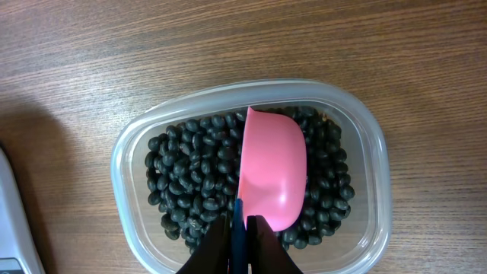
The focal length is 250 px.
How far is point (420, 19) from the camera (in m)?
0.173
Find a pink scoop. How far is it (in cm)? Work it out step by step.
Pixel: (272, 166)
Opposite edges: (241, 167), (305, 173)
Size in pixels = √((305 - 241)² + (173 - 167)²) = 64 px
True size ≈ 3.6 cm
Depth = focal length × true size / size in pixels = 250 × 3.6 / 64 = 14.1 cm
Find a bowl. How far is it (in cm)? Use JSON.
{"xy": [362, 139], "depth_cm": 12.9}
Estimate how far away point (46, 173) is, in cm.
25.5
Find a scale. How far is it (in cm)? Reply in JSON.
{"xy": [19, 257], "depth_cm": 25.2}
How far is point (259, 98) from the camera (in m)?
0.134
